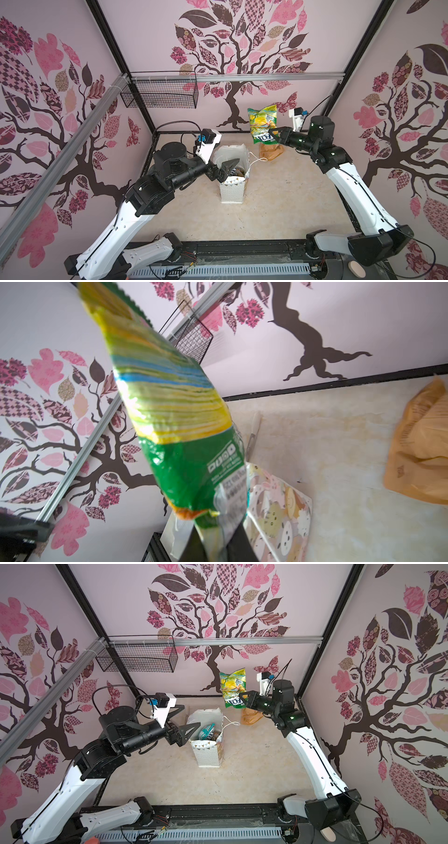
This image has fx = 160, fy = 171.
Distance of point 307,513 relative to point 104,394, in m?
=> 0.792
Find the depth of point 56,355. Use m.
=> 0.568
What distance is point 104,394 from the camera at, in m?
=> 0.656
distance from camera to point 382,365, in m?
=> 0.424
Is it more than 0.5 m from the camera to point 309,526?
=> no
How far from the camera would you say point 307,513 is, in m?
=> 0.345
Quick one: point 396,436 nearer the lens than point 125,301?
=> no
